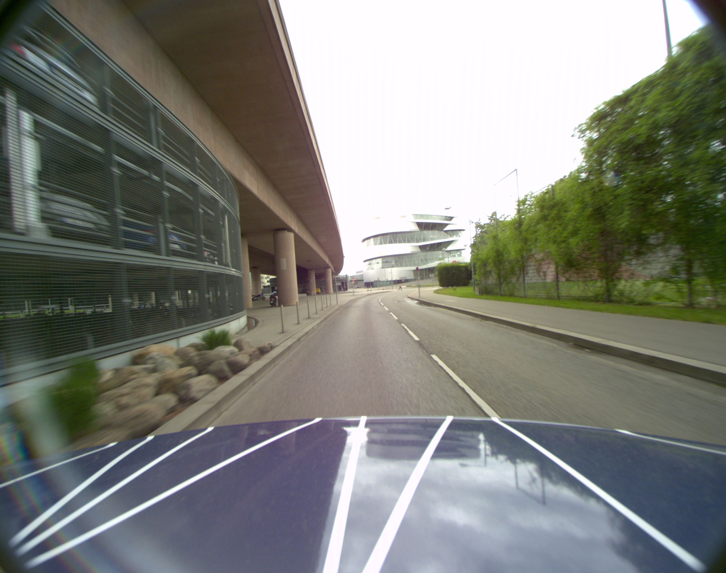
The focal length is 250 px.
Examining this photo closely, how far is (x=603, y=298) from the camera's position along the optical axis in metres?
10.9

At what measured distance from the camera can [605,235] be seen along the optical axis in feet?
33.5

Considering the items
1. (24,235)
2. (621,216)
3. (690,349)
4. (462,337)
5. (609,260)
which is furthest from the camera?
(609,260)

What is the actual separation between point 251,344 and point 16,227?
4905 mm

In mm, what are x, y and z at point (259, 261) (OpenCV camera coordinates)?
(-23598, -6373, 57417)

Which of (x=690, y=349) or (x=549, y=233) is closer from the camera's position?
(x=690, y=349)

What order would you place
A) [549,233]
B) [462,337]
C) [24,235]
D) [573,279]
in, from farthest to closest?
1. [549,233]
2. [573,279]
3. [462,337]
4. [24,235]

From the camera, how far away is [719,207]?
23.6 ft

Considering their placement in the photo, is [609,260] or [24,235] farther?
[609,260]

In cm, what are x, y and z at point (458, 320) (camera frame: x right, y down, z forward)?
(423, 141, 1145)

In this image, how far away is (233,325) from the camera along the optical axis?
32.0ft

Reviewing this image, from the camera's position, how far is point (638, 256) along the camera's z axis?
30.3ft

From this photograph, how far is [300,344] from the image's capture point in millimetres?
7373

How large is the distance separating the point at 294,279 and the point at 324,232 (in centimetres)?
1594

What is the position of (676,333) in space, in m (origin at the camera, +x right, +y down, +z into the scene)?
(7.29, 1.02, 5.96)

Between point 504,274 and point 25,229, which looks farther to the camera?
point 504,274

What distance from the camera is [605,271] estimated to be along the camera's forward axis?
1044 cm

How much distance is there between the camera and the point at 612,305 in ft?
34.5

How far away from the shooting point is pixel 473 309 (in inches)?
531

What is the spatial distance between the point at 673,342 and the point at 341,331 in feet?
28.0

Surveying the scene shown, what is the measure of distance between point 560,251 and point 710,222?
485cm

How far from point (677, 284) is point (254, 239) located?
101 feet

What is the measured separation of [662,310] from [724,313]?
64.2 inches
